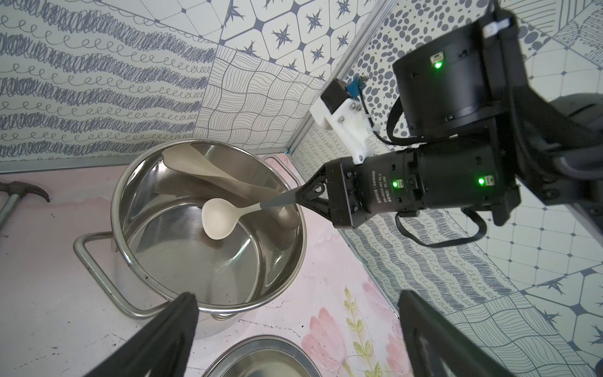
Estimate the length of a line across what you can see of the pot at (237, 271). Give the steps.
Physical size ≈ 22.6 cm
Edges: (135, 160), (252, 309)
Size in the image = √((252 - 135)² + (309 - 160)²) = 189 px
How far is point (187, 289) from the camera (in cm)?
36.0
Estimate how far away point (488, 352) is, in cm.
52.8
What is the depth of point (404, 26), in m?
0.555
